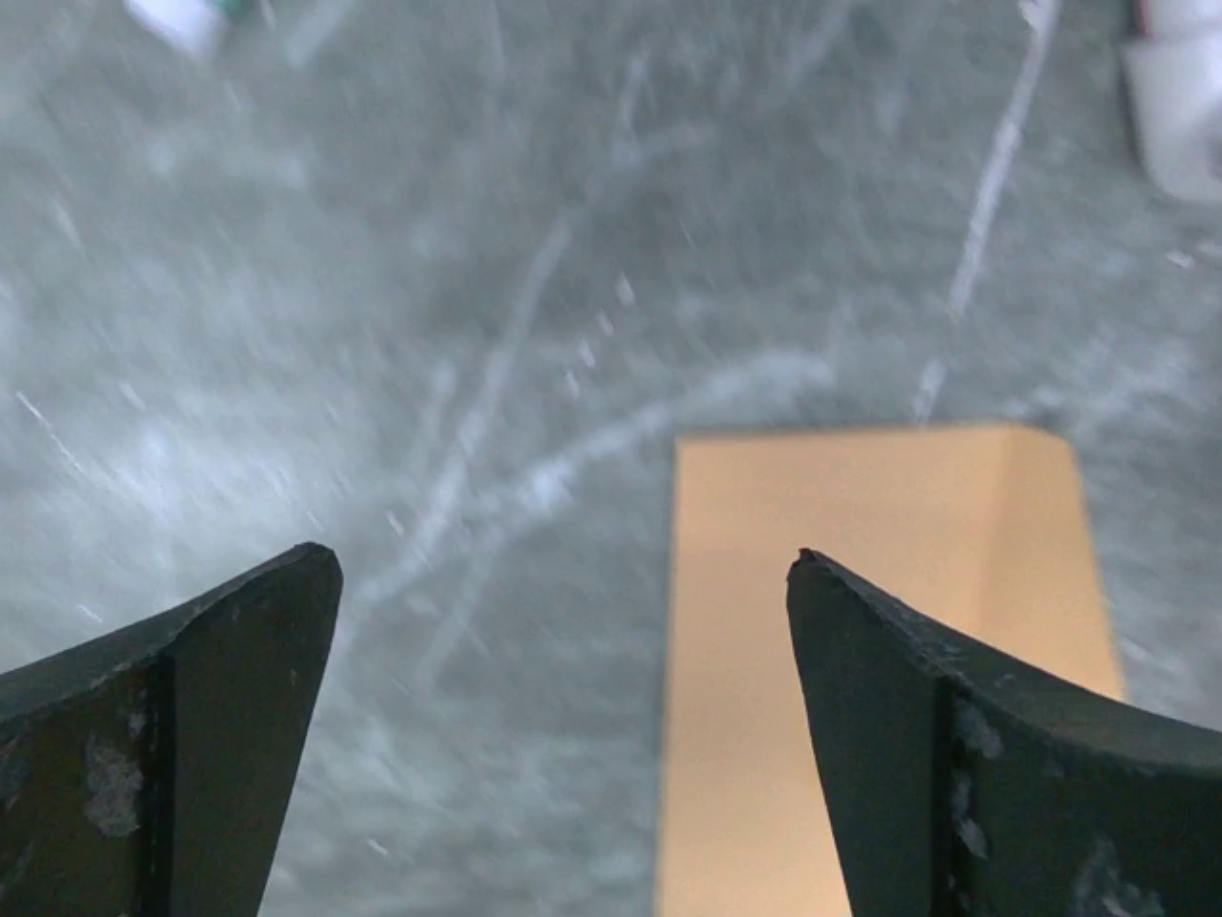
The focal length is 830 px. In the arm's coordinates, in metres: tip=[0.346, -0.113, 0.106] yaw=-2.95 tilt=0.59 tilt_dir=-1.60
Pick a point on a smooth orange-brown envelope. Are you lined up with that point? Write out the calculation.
Smooth orange-brown envelope: at (942, 511)
Where the gripper would land: (525, 420)
Gap right in the picture ≈ 0.136 m
Gap up in the picture ≈ -0.035 m
Picture right, in the arm's axes = (cos(yaw), sin(yaw)) = (cos(-2.95), sin(-2.95)) = (-0.982, -0.190)
Picture up, in the arm's axes = (-sin(yaw), cos(yaw)) = (0.190, -0.982)
Move = gap right · picture right + gap up · picture up = 0.136 · (-0.982, -0.190) + (-0.035) · (0.190, -0.982) = (-0.140, 0.009) m
New position = tip + move = (0.346, -0.113) + (-0.140, 0.009) = (0.206, -0.104) m
Distance to move = √((-0.140)² + 0.009²) = 0.140 m
Lined up (within 0.02 m)? 0.140 ≥ 0.02, so no
